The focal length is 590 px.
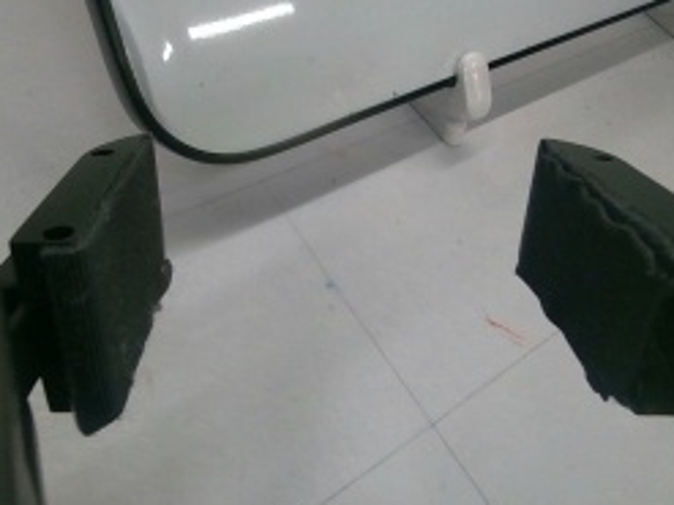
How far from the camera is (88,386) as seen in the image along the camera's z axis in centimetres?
8.1

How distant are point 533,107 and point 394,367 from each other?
13.6cm

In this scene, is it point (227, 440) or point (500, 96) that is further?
point (500, 96)

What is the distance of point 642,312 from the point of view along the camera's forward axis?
8.3cm

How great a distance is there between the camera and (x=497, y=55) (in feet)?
0.70

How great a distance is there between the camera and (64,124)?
184mm

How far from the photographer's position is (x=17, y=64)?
7.51 inches

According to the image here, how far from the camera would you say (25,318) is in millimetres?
76

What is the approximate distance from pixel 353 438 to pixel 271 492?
1.02 inches

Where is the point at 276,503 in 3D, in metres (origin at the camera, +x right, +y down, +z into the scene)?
(-0.015, 0.061, 0.146)

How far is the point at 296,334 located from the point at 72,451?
6.4 cm

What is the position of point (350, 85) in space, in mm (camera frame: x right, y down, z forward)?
(4, -50, 178)

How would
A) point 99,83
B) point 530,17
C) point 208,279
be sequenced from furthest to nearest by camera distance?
point 530,17, point 99,83, point 208,279

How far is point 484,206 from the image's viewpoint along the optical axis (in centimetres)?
21.4

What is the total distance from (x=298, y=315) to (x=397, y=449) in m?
0.04

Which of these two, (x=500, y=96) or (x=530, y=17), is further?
(x=500, y=96)

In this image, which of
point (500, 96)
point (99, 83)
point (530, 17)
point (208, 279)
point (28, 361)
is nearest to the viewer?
point (28, 361)

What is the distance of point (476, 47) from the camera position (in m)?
0.20

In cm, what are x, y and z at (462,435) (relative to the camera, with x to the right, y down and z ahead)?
(3.5, 5.1, 16.8)

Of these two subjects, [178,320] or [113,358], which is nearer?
[113,358]

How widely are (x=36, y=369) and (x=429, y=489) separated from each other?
0.11 meters

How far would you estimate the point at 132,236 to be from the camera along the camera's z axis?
0.09 metres

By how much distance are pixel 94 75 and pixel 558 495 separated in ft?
0.64
